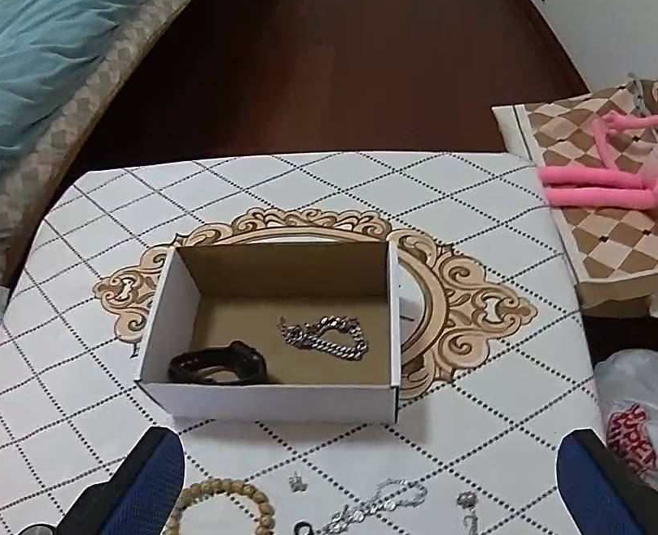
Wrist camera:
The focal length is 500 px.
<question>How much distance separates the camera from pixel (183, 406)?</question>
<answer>approximately 34.7 cm</answer>
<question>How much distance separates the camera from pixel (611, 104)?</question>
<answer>approximately 83.7 cm</answer>
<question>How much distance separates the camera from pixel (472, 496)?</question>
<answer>approximately 31.1 cm</answer>
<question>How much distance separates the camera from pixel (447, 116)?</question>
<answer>approximately 130.4 cm</answer>
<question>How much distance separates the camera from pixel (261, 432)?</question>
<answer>approximately 35.9 cm</answer>
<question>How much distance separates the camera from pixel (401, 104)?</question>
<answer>approximately 134.7 cm</answer>
